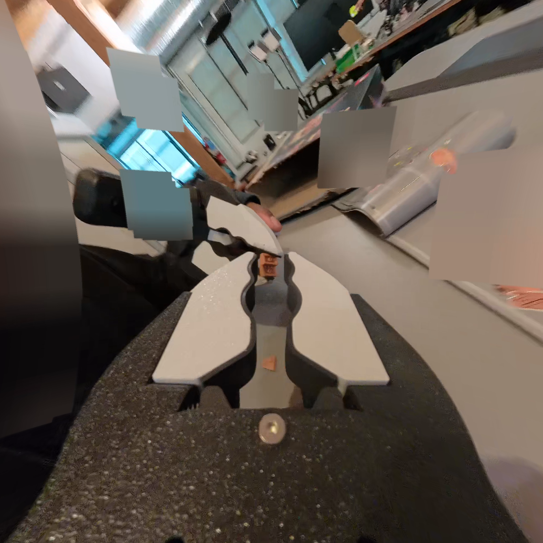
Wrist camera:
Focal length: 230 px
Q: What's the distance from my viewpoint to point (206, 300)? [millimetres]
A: It's about 90 mm away.
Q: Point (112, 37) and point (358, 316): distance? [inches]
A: About 187.8 in.
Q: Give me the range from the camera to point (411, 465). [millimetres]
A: Estimated at 45 mm.
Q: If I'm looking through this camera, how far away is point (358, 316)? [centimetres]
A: Somewhere near 8.5 cm.
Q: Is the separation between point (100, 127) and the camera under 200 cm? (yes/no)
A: no
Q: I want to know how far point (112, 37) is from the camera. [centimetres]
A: Around 300.8 cm.
